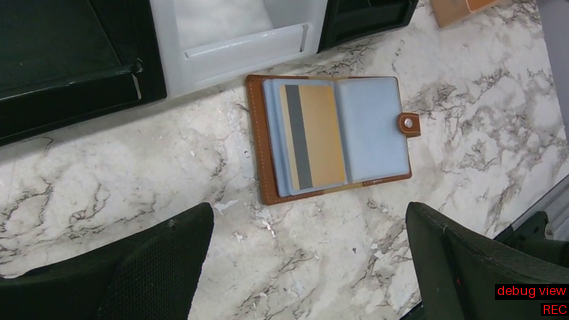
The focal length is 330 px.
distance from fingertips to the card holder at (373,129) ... 0.183 m
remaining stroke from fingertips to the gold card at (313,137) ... 0.118 m
